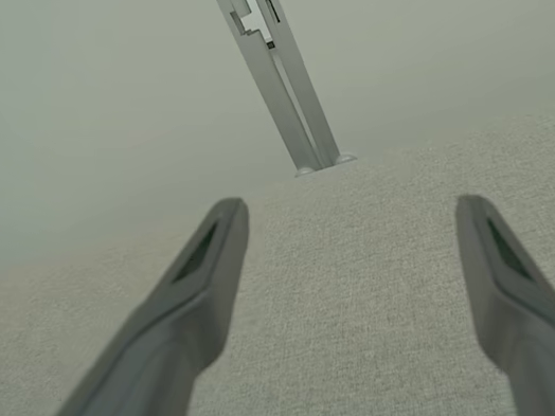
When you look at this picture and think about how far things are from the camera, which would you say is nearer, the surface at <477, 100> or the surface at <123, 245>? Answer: The surface at <123, 245>.
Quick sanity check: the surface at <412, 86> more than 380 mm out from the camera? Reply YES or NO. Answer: YES.
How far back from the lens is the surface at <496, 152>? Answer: Roughly 397 mm.
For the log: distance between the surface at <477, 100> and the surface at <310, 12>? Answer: Roughly 271 mm.
